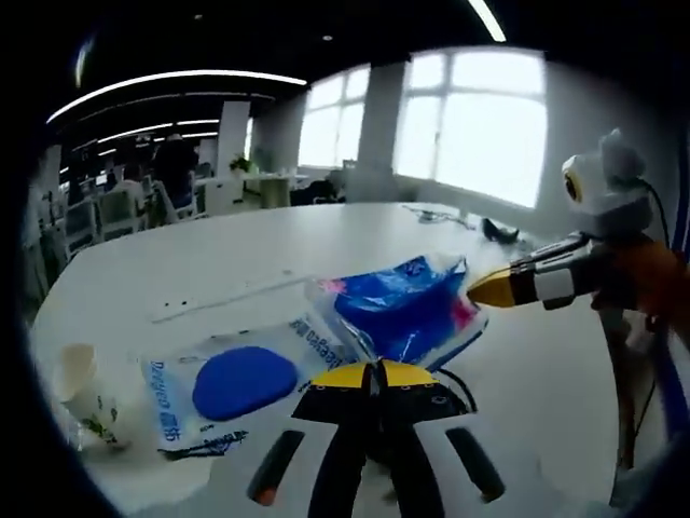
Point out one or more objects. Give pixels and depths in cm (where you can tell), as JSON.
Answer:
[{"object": "black cable", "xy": [467, 390]}, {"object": "white counter", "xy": [215, 270], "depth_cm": 36.7}, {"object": "paper cup", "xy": [86, 394]}, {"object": "blue tissue pack", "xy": [405, 312], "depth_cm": 15.4}]

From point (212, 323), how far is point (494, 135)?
246.3 centimetres

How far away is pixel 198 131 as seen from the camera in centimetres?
366.2

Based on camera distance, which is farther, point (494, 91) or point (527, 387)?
point (494, 91)

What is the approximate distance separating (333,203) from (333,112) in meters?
1.980

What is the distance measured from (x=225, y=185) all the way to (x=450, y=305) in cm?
304.7

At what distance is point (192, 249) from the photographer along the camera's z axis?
1.412ft

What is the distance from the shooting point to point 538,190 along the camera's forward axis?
1565 millimetres

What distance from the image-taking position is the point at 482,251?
68.8 centimetres

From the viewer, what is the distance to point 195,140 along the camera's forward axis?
3.686m

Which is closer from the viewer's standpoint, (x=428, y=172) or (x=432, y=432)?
(x=432, y=432)

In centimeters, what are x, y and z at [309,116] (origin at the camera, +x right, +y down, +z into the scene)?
(-107.1, -279.2, 353.8)

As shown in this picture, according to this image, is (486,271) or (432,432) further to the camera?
(486,271)

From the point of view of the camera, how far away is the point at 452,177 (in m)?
2.166

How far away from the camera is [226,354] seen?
0.630 feet

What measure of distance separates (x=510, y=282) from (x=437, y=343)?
0.073m

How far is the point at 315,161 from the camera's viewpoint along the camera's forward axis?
3.651 metres

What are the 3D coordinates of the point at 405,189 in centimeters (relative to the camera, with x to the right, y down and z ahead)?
(46.0, -89.3, 257.9)
